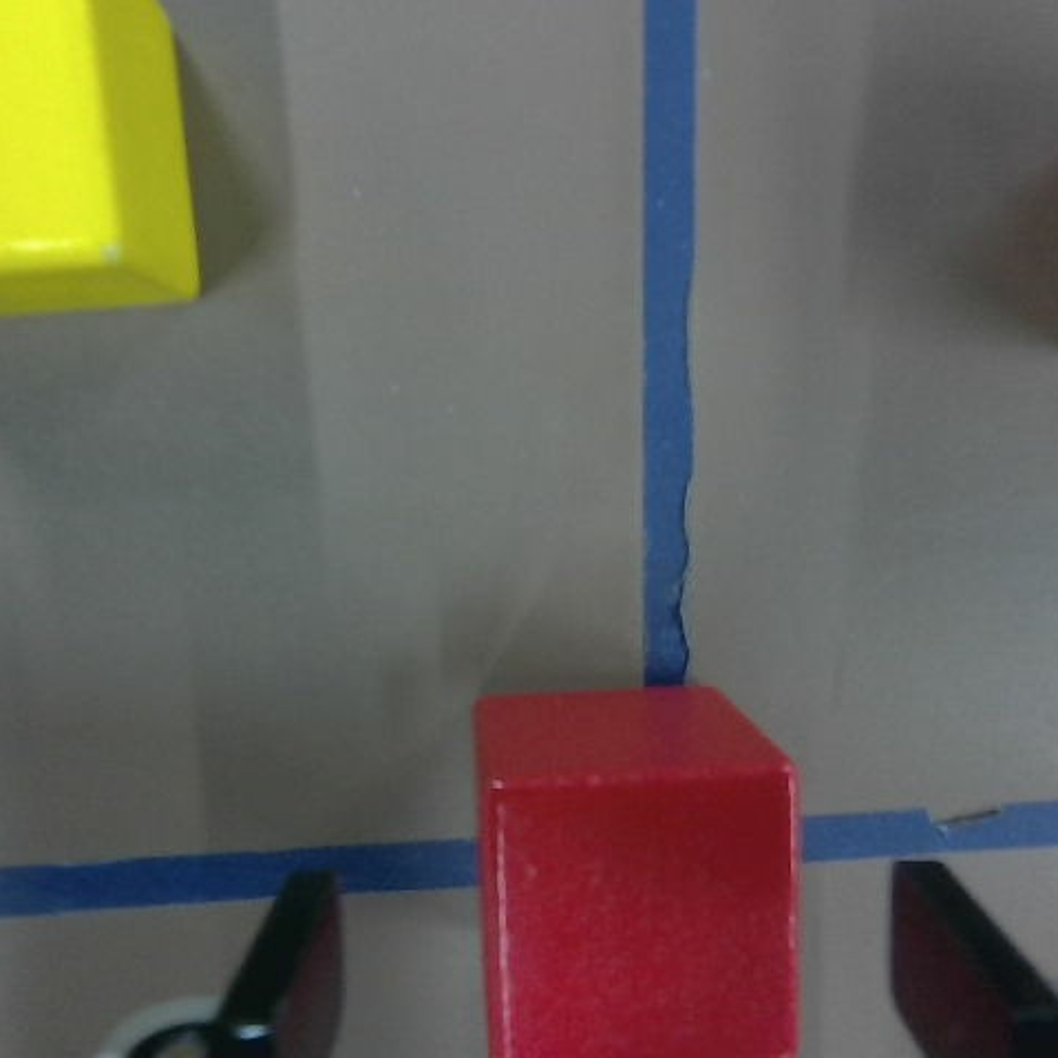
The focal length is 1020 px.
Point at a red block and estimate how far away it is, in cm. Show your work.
Position in the image: (635, 871)
Edge pixels: (480, 872), (798, 872)
Apparent size = 798 - 480 = 318 px
True size ~ 5.0 cm
Depth = focal length * true size / apparent size = 1020 * 5.0 / 318 = 16.0 cm
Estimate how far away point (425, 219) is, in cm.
18.8
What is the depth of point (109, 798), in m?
0.197
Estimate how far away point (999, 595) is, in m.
0.207
